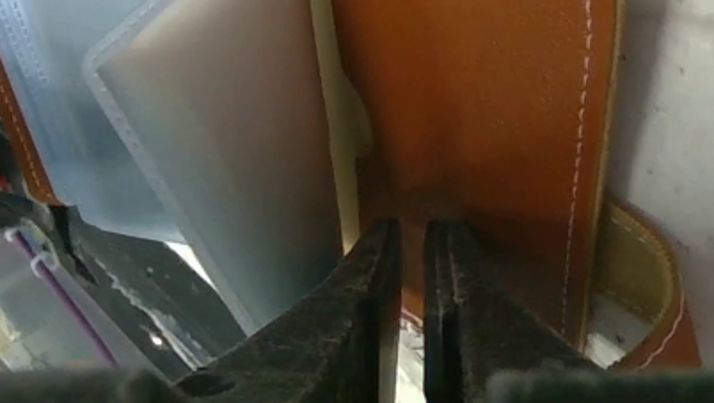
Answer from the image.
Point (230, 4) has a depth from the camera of 4.6in.
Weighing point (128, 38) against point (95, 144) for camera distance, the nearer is point (128, 38).
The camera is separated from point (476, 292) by 4.1in.
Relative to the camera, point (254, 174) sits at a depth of 5.1in.
